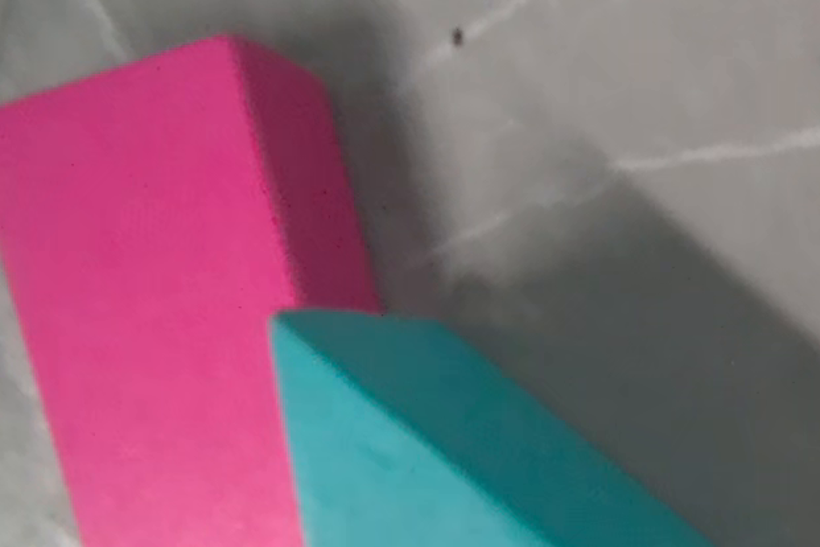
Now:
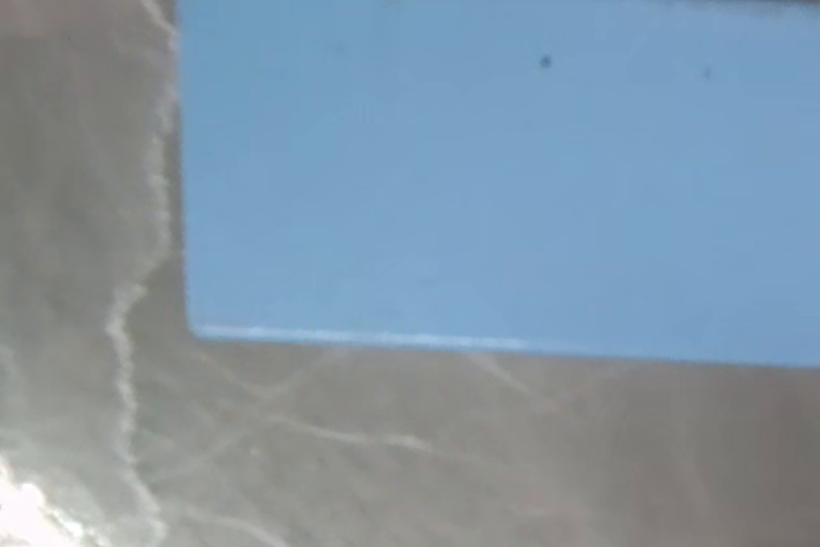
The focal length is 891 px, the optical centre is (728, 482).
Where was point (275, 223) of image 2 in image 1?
out of view
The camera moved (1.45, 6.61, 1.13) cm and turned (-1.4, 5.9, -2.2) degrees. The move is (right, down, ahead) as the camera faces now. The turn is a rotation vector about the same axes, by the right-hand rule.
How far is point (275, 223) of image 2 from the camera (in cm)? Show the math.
Match in image 1: out of view, so can't triangulate
Estimated depth ≈ 7.6 cm
